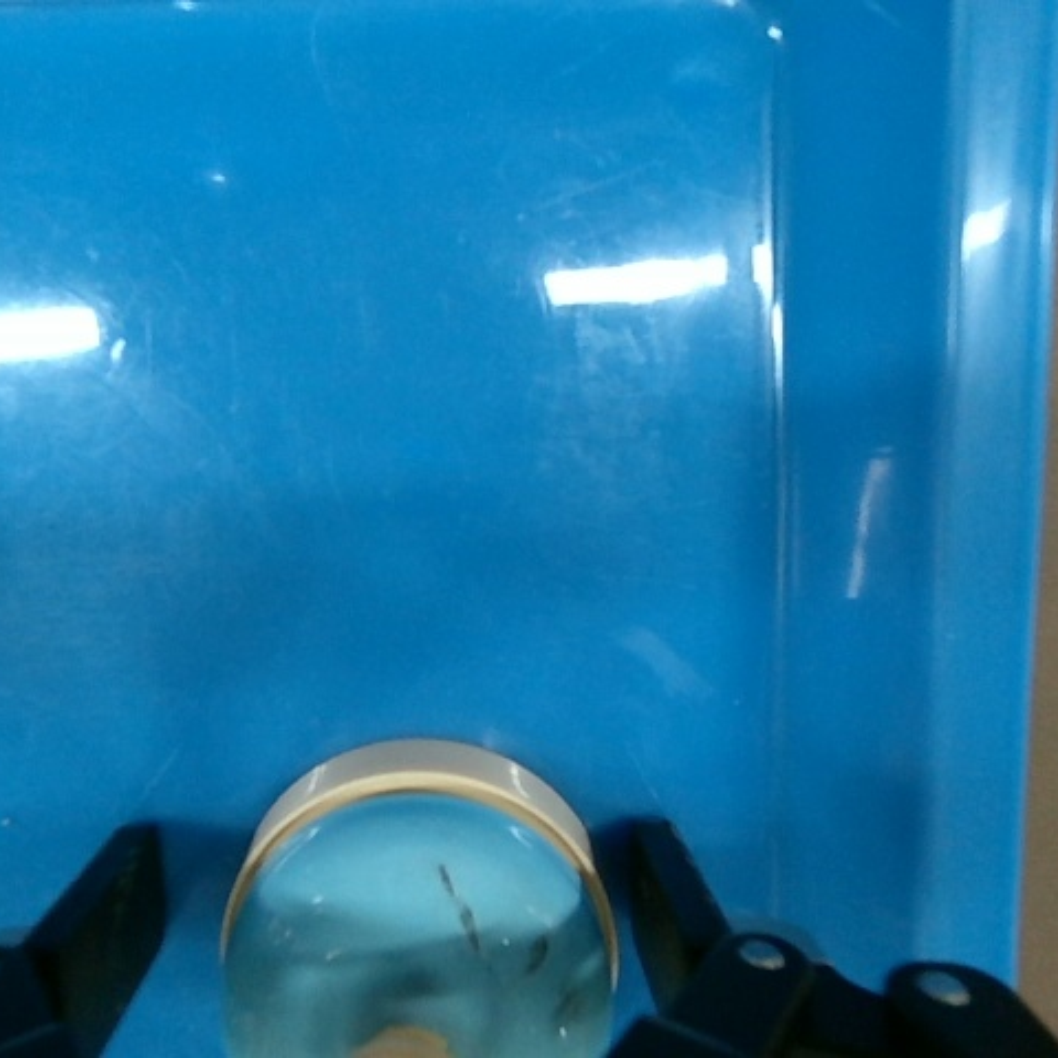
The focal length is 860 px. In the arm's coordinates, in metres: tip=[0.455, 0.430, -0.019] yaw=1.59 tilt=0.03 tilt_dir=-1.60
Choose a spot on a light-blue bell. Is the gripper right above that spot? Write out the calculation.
Light-blue bell: pixel (422, 893)
Spot straight below the gripper: (396, 842)
Offset right in the image ≈ 0.007 m
Offset up in the image ≈ 0.015 m, after correcting for the viewing angle (in raw pixels, the point is below the landing spot)
Image right, in the arm's axes = (cos(yaw), sin(yaw)) = (cos(1.59), sin(1.59)) = (-0.019, 1.000)
Image up, in the arm's axes = (-sin(yaw), cos(yaw)) = (-1.000, -0.019)
Move = offset right * image right + offset up * image up = 0.007 * (-0.019, 1.000) + 0.015 * (-1.000, -0.019) = (-0.015, 0.007) m
New position = tip + move = (0.455, 0.430) + (-0.015, 0.007) = (0.440, 0.437) m
Distance to move = sqrt((-0.015)^2 + 0.007^2) = 0.017 m
Lined up (within 0.02 m)? 0.017 < 0.02, so yes
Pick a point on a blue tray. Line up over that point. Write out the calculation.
Blue tray: pixel (406, 397)
Spot straight below the gripper: (396, 842)
Offset right in the image ≈ 0.005 m
Offset up in the image ≈ 0.084 m
Image right, in the arm's axes = (cos(yaw), sin(yaw)) = (cos(1.59), sin(1.59)) = (-0.019, 1.000)
Image up, in the arm's axes = (-sin(yaw), cos(yaw)) = (-1.000, -0.019)
Move = offset right * image right + offset up * image up = 0.005 * (-0.019, 1.000) + 0.084 * (-1.000, -0.019) = (-0.084, 0.003) m
New position = tip + move = (0.455, 0.430) + (-0.084, 0.003) = (0.371, 0.433) m
Distance to move = sqrt((-0.084)^2 + 0.003^2) = 0.084 m
Lined up to begin with (within 0.02 m)? 0.084 >= 0.02, so no
